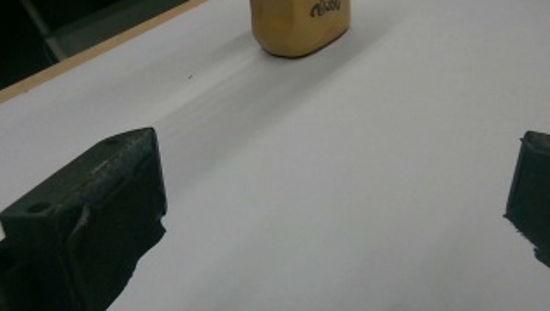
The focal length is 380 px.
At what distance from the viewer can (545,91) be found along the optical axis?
0.207 metres

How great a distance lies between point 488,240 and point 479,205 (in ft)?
0.061

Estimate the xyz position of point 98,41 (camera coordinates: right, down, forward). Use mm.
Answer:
(-728, -476, 1650)

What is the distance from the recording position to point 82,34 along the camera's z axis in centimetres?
160.1

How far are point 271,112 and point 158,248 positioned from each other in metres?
0.114

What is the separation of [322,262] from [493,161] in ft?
0.326

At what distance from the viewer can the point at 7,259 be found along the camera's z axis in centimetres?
6.7

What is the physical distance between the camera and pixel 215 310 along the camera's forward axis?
0.156 meters

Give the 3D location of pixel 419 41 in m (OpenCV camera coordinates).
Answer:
(0.112, -0.088, 0.283)

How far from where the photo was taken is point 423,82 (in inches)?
9.48

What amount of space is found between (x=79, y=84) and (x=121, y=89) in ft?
0.190

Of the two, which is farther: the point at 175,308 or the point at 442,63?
the point at 442,63

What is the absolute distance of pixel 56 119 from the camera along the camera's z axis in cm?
32.1

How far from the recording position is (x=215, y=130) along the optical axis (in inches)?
10.07

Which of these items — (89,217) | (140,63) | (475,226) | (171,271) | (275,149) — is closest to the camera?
(89,217)

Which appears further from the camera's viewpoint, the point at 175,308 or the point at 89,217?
the point at 175,308

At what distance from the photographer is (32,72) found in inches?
59.86

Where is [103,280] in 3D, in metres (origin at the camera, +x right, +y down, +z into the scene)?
(-0.032, 0.024, 0.074)

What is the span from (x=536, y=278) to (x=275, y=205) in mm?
116

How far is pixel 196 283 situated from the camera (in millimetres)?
168

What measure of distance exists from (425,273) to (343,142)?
92 mm

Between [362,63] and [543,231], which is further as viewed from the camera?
[362,63]

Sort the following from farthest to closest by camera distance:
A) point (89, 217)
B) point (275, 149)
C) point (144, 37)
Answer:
point (144, 37)
point (275, 149)
point (89, 217)
